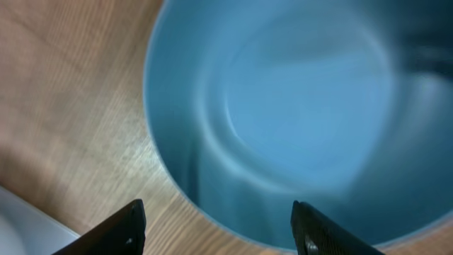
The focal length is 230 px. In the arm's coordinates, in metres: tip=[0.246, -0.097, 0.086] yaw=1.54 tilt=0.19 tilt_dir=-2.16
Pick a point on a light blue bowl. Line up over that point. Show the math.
Light blue bowl: at (298, 94)
Where the gripper would land: (244, 132)
Gap right in the image ≈ 0.038 m
Gap up in the image ≈ 0.032 m
Image right, in the arm's axes = (cos(yaw), sin(yaw)) = (cos(1.54), sin(1.54)) = (0.031, 1.000)
Image up, in the arm's axes = (-sin(yaw), cos(yaw)) = (-1.000, 0.031)
Move = gap right × image right + gap up × image up = 0.038 × (0.031, 1.000) + 0.032 × (-1.000, 0.031) = (-0.031, 0.039) m
Goal = tip + move = (0.246, -0.097) + (-0.031, 0.039) = (0.215, -0.058) m
Length of the move = √((-0.031)² + 0.039²) = 0.050 m
Lined up before the move (within 0.02 m)? 0.050 ≥ 0.02, so no
